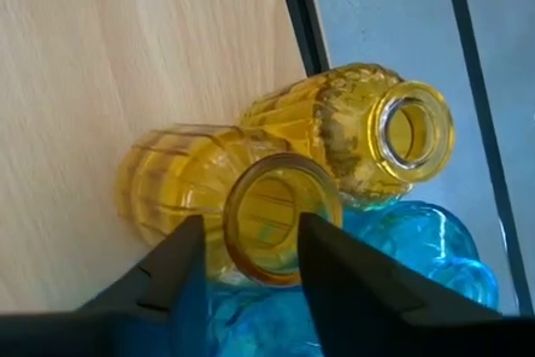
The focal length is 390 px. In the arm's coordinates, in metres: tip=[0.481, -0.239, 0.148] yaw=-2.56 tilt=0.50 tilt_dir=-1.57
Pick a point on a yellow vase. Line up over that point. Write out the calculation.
Yellow vase: pixel (219, 171)
Where the gripper would land: (250, 238)
Offset right in the picture ≈ -0.006 m
Offset up in the picture ≈ 0.018 m
Picture right, in the arm's axes = (cos(yaw), sin(yaw)) = (cos(-2.56), sin(-2.56)) = (-0.836, -0.549)
Picture up, in the arm's axes = (-sin(yaw), cos(yaw)) = (0.549, -0.836)
Move = offset right · picture right + offset up · picture up = -0.006 · (-0.836, -0.549) + 0.018 · (0.549, -0.836) = (0.015, -0.012) m
New position = tip + move = (0.481, -0.239) + (0.015, -0.012) = (0.496, -0.251) m
Distance to move = √(0.015² + (-0.012)²) = 0.019 m
Lined up already (within 0.02 m)? 0.019 < 0.02, so yes
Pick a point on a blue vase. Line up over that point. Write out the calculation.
Blue vase: pixel (412, 229)
Where the gripper would land: (250, 238)
Offset right in the picture ≈ 0.080 m
Offset up in the picture ≈ -0.002 m
Picture right, in the arm's axes = (cos(yaw), sin(yaw)) = (cos(-2.56), sin(-2.56)) = (-0.836, -0.549)
Picture up, in the arm's axes = (-sin(yaw), cos(yaw)) = (0.549, -0.836)
Move = offset right · picture right + offset up · picture up = 0.080 · (-0.836, -0.549) + (-0.002) · (0.549, -0.836) = (-0.068, -0.042) m
New position = tip + move = (0.481, -0.239) + (-0.068, -0.042) = (0.413, -0.281) m
Distance to move = √((-0.068)² + (-0.042)²) = 0.080 m
Lined up already (within 0.02 m)? 0.080 ≥ 0.02, so no
